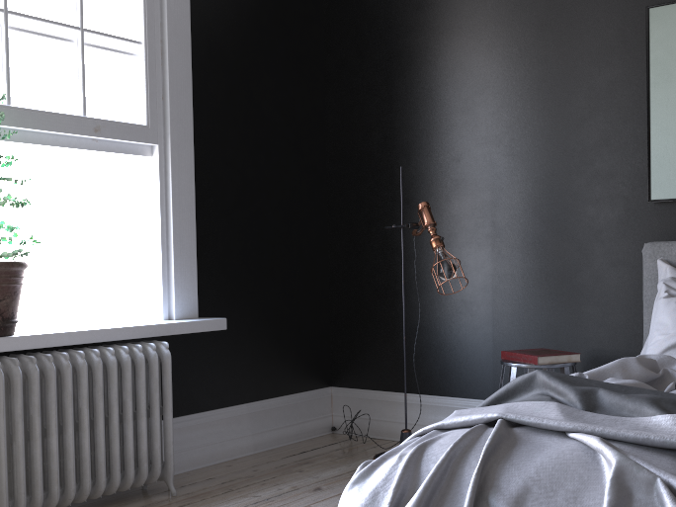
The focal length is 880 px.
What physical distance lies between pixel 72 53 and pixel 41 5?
0.27 meters

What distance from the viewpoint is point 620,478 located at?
7.44ft

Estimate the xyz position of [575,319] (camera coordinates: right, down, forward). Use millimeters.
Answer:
(1410, 393, 5151)

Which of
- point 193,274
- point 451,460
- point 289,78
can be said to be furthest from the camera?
point 289,78

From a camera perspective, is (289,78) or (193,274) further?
(289,78)

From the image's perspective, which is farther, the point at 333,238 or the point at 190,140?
the point at 333,238

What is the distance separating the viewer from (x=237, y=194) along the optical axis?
5608mm

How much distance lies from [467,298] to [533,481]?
320 cm

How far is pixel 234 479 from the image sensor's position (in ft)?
16.2

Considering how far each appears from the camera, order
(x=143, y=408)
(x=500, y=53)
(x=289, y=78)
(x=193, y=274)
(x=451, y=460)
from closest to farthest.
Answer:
(x=451, y=460)
(x=143, y=408)
(x=193, y=274)
(x=500, y=53)
(x=289, y=78)

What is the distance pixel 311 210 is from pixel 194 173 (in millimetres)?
1242

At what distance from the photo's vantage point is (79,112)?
460cm

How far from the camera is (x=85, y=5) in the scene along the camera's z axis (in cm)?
465

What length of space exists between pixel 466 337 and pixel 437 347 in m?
0.24

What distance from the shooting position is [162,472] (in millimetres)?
4636

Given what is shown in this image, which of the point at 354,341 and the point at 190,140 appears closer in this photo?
the point at 190,140

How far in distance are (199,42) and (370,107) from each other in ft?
4.25

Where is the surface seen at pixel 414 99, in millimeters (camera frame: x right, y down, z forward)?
(509, -1021, 5855)

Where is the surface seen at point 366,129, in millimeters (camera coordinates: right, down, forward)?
(196, -852, 6102)

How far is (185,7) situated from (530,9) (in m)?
2.05

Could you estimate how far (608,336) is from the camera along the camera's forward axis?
16.5ft

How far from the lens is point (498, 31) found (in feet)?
17.9

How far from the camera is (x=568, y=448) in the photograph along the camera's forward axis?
100 inches
